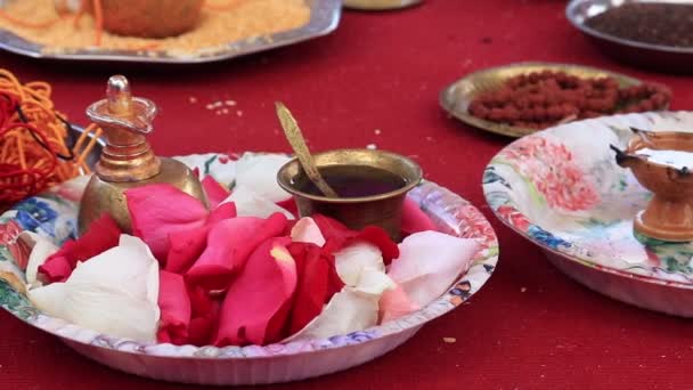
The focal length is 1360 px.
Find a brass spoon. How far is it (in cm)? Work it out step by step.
Location: (302, 149)
Endpoints: (276, 103), (328, 196)
Apparent size = √((328 − 276)² + (196 − 103)²) = 107 px
True size ≈ 4.3 cm
Depth = focal length × true size / apparent size = 1360 × 4.3 / 107 = 54.7 cm
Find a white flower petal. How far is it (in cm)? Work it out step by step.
Location: (108, 293)
Endpoints: (35, 305), (157, 284)
Apparent size = √((157 − 35)² + (305 − 284)²) = 124 px
True size ≈ 4.5 cm
Depth = focal length × true size / apparent size = 1360 × 4.5 / 124 = 49.4 cm
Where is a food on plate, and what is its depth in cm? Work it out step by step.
Location: (238, 270)
Endpoints: (26, 270), (467, 267)
Apparent size = √((467 − 26)² + (270 − 267)²) = 441 px
True size ≈ 16.3 cm
Depth = focal length × true size / apparent size = 1360 × 16.3 / 441 = 50.3 cm
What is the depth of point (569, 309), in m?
0.55
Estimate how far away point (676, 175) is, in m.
0.58
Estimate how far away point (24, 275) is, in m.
0.53
